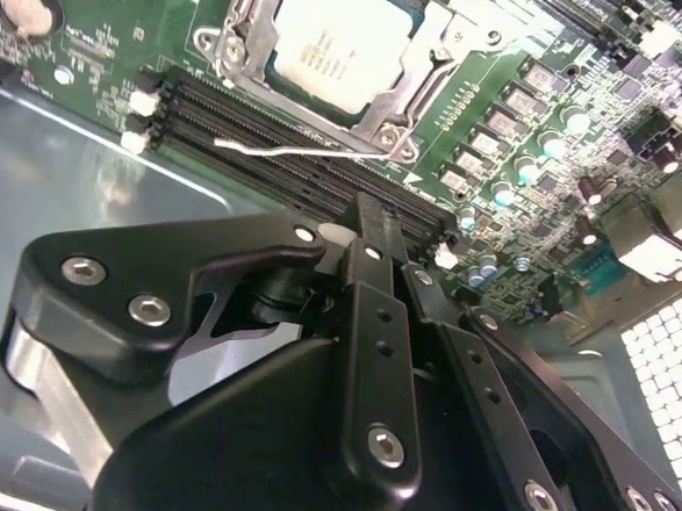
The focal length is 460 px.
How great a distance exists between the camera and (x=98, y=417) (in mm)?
62

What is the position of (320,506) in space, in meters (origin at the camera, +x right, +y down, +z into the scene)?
(-0.003, 0.032, 0.060)

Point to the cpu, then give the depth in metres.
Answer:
(336, 33), 0.164 metres

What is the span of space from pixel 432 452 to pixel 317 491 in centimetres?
2.3

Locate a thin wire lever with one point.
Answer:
(303, 151)

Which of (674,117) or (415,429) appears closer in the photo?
(415,429)

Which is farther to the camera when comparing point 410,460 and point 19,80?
point 19,80

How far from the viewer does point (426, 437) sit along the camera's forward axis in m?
0.078

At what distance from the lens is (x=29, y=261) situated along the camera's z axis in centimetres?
6.7

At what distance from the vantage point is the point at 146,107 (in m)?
0.185

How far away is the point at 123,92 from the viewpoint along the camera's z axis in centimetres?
20.1

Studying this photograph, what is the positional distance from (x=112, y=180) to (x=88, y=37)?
0.059 metres

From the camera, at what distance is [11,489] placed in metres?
0.121

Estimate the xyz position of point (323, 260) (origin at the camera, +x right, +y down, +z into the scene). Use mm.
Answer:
(-4, 1, 117)

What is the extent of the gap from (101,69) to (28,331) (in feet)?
0.547

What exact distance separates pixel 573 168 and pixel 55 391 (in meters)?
0.200

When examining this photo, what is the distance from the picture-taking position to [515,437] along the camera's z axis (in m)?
0.076

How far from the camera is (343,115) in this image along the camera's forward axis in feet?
0.622

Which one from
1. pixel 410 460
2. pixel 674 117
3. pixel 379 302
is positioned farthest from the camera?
pixel 674 117
